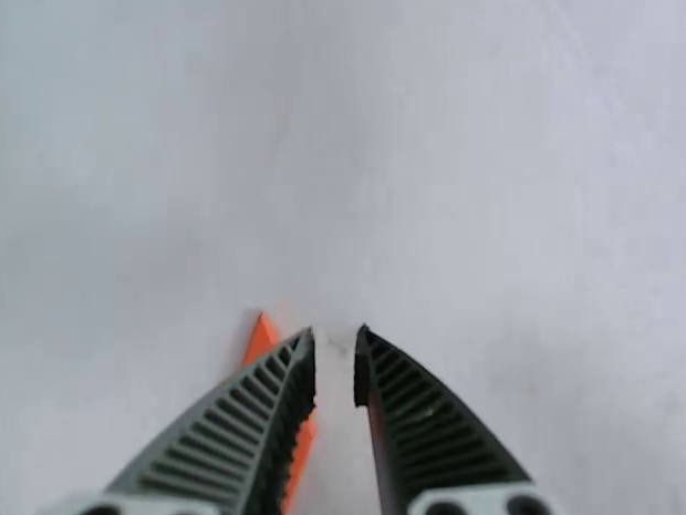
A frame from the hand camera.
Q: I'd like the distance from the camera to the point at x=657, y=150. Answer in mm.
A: 188
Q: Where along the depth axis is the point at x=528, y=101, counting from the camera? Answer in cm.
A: 18.9
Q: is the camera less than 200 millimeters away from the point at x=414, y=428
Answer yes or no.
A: Yes.
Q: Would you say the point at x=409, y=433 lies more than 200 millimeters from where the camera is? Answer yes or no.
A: No.
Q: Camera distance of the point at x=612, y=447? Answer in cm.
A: 19.2
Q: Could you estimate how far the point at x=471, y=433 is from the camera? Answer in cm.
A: 9.2
